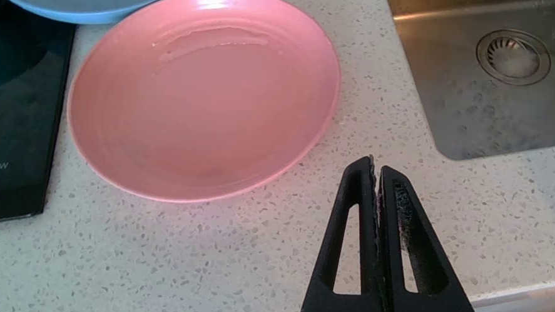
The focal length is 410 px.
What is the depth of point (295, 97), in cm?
32.5
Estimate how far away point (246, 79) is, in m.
0.344
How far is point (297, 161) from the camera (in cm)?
27.5
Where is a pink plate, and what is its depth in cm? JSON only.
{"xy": [203, 94], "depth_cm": 34.0}
